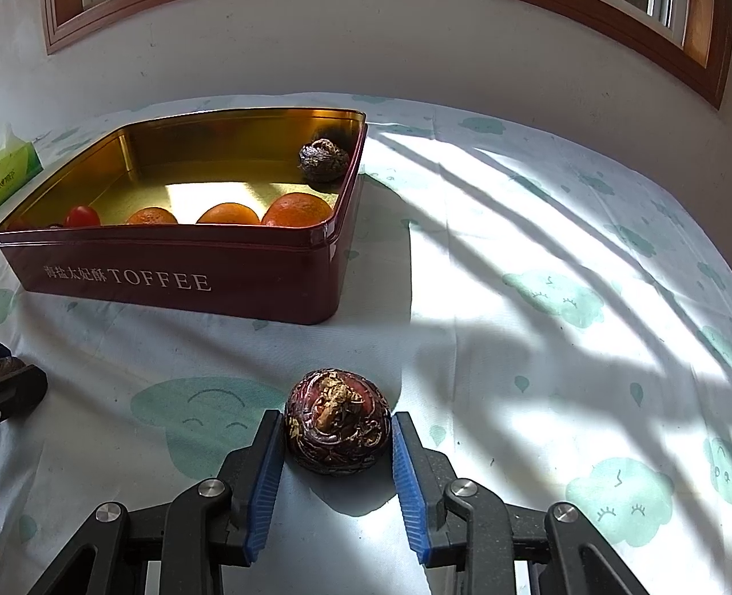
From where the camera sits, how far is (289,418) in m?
0.11

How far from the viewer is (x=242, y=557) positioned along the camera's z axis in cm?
5.6

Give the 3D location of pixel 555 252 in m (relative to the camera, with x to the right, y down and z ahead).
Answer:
(0.133, -0.034, 0.222)

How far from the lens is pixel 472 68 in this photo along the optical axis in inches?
19.46

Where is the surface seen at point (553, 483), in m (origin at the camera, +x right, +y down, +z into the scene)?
(0.077, 0.071, 0.111)

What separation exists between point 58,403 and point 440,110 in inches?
20.00

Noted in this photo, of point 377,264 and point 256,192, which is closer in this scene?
point 377,264

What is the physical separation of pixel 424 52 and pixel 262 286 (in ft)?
1.84

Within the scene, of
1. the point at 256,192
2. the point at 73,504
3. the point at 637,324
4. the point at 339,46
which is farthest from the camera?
the point at 339,46

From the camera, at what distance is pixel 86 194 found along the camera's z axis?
22.5 cm

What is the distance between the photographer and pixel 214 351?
144mm

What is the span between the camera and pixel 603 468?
0.12 metres

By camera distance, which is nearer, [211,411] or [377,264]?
[211,411]

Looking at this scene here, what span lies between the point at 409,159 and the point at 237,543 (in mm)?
311

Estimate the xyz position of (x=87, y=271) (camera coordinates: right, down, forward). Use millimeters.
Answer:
(-147, -18, 144)

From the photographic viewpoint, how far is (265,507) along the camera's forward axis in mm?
77

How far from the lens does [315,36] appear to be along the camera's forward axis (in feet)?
1.62

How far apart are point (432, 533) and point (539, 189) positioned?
1.039ft

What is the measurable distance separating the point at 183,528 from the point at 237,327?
10.8 cm

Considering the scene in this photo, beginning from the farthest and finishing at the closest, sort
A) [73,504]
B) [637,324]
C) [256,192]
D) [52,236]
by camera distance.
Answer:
[256,192] → [637,324] → [52,236] → [73,504]

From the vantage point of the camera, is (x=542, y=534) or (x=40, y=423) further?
(x=40, y=423)

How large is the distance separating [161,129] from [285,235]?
0.792 feet

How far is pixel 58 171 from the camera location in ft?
0.60
